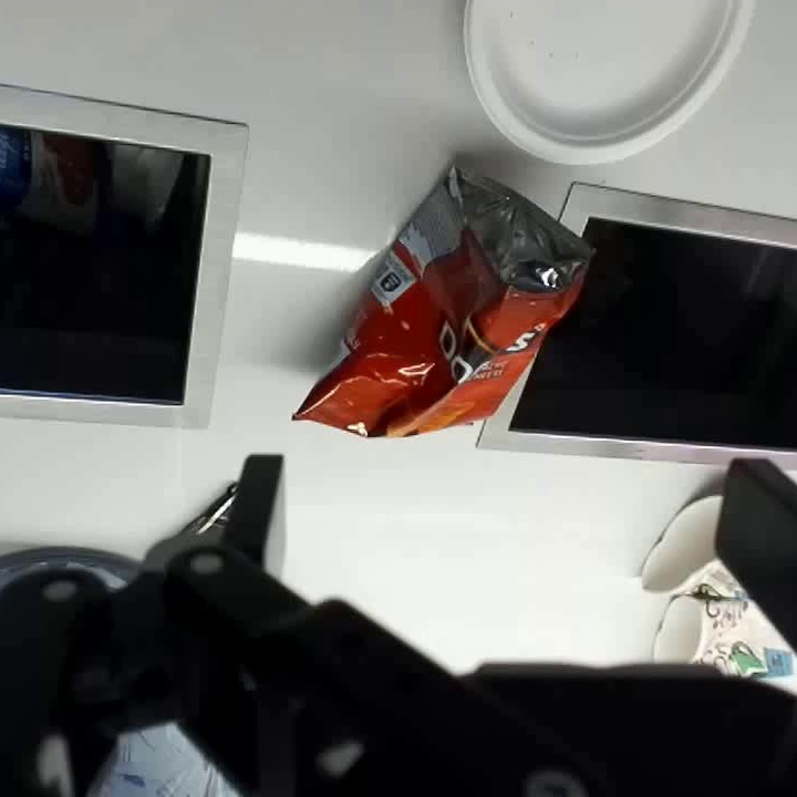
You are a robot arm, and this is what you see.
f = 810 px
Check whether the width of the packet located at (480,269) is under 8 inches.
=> Yes
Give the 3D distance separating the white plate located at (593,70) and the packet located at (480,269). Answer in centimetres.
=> 12.9 centimetres
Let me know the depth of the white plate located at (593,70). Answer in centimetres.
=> 42.2 centimetres
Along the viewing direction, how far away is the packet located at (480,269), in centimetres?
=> 39.3 centimetres
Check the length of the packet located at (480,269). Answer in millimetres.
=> 158 millimetres
